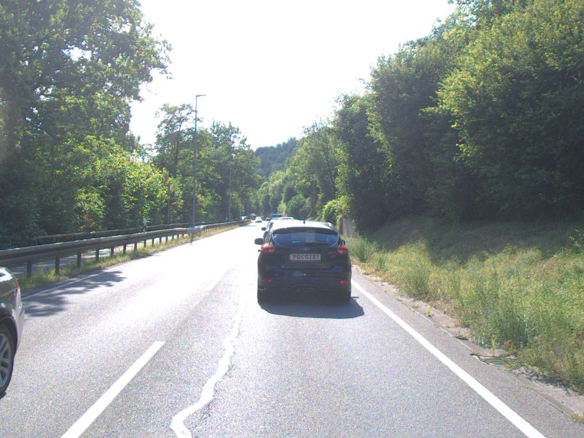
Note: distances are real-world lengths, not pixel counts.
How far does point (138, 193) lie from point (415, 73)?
2253 centimetres

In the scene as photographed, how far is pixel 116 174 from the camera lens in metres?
37.0

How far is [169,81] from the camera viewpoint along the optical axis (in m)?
39.0

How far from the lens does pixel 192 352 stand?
753 cm

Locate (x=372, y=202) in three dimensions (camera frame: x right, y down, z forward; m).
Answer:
(4.24, -0.85, 34.36)

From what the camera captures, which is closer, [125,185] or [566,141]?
[566,141]

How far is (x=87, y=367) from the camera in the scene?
22.6ft

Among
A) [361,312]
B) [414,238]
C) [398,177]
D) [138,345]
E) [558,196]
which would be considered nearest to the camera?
[138,345]

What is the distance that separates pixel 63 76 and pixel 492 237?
1866cm

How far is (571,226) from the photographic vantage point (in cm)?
1493

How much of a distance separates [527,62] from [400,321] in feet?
28.0

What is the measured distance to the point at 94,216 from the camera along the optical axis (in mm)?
32610

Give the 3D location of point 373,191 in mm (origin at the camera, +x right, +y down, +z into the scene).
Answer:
(4271, -1400, 34276)

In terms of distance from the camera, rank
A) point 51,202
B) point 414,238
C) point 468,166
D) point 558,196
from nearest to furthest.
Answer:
point 558,196, point 468,166, point 414,238, point 51,202

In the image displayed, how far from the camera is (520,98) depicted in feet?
52.2

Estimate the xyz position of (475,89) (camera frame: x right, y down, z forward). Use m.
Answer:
(4.92, -3.31, 17.51)

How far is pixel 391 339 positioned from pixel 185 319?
10.8ft

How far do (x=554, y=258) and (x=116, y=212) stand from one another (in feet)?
96.0

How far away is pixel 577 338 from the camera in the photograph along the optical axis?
25.6 ft

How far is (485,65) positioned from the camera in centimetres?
1790

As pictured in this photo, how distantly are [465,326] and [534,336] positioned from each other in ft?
3.64

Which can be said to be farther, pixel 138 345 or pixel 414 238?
pixel 414 238

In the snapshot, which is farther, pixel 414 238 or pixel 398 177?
pixel 398 177
